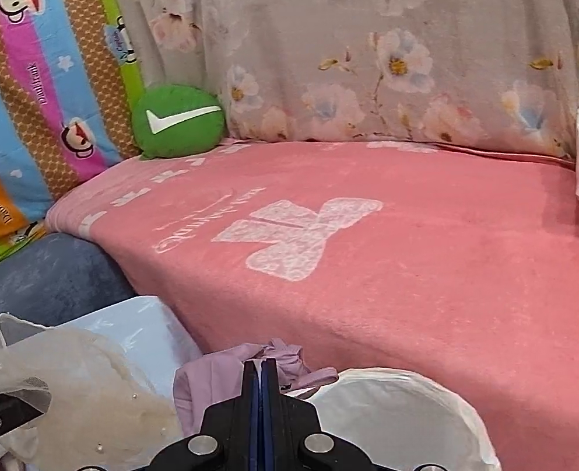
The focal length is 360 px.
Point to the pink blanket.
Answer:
(462, 291)

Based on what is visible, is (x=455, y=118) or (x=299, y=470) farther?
(x=455, y=118)

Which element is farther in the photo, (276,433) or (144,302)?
(144,302)

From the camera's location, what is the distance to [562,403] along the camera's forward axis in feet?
0.816

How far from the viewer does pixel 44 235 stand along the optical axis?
3.380 feet

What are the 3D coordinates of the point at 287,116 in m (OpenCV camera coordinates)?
(-0.003, -0.396, 1.158)

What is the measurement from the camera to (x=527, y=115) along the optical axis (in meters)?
0.689

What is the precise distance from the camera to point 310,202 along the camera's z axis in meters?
0.695

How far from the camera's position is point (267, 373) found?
10.9cm

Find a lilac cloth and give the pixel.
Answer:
(201, 382)

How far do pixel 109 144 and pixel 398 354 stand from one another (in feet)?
4.003

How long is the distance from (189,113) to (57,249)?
67.8cm

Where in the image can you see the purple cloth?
[236,362]

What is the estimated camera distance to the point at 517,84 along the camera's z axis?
668mm

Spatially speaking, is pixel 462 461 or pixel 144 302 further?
pixel 144 302

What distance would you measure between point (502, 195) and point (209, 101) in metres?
1.064

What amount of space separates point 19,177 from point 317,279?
101.2 cm

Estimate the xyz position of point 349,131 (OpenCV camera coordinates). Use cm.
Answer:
(18.1, -31.3, 104.5)

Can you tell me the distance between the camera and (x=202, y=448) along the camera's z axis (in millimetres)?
69

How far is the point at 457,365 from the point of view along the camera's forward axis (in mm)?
321
